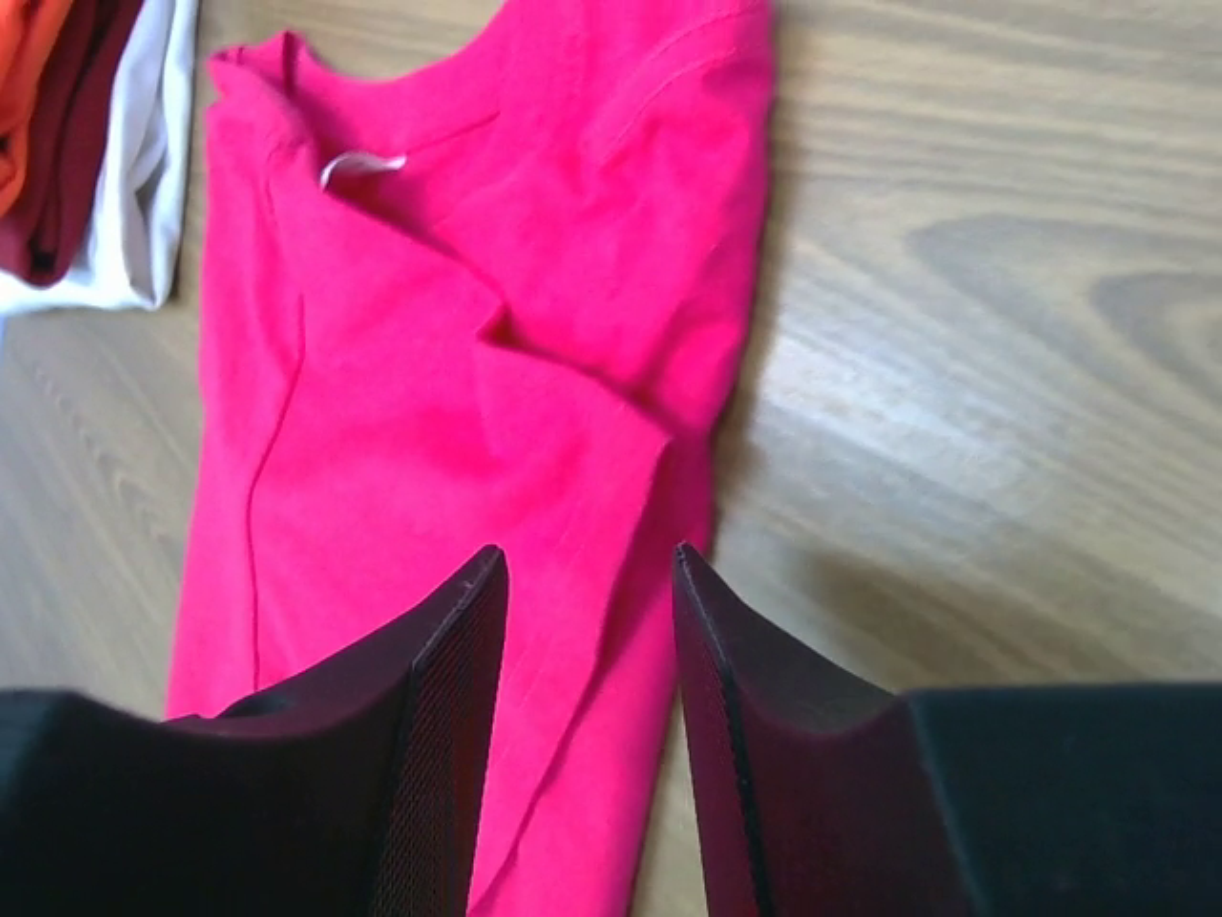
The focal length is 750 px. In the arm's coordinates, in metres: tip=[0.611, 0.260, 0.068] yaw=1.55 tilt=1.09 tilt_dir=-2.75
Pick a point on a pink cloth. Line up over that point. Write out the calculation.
Pink cloth: at (489, 277)
Spot straight below the gripper: (700, 552)
Error right in the picture ≈ -0.062 m
Error up in the picture ≈ 0.078 m
Picture right, in the arm's axes = (cos(yaw), sin(yaw)) = (cos(1.55), sin(1.55)) = (0.021, 1.000)
Picture up, in the arm's axes = (-sin(yaw), cos(yaw)) = (-1.000, 0.021)
Move = error right * picture right + error up * picture up = -0.062 * (0.021, 1.000) + 0.078 * (-1.000, 0.021) = (-0.079, -0.060) m
Target = tip + move = (0.611, 0.260) + (-0.079, -0.060) = (0.532, 0.200) m
Distance to move = sqrt((-0.079)^2 + (-0.060)^2) = 0.099 m
Lined up to begin with (within 0.02 m)? 0.099 >= 0.02, so no
